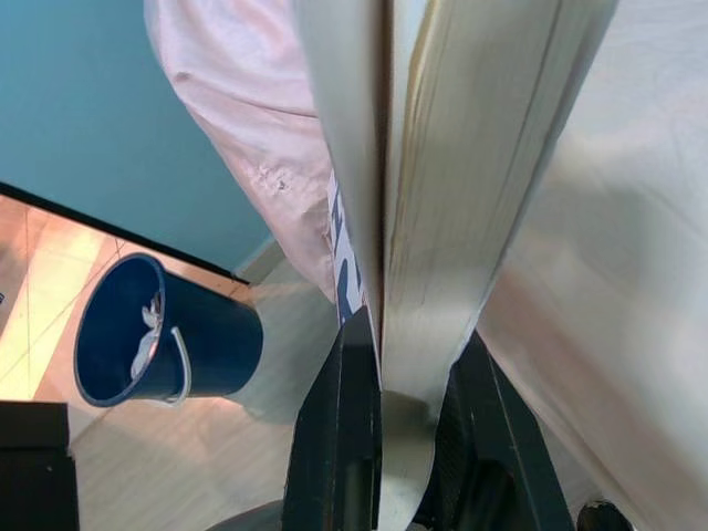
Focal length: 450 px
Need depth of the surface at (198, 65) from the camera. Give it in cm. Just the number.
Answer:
29
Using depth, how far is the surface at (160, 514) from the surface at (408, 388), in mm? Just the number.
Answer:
1228
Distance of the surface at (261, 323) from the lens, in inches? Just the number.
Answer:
42
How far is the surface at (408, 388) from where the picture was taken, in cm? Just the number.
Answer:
7
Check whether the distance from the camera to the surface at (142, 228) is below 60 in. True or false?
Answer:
true
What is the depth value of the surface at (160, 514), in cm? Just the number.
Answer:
105
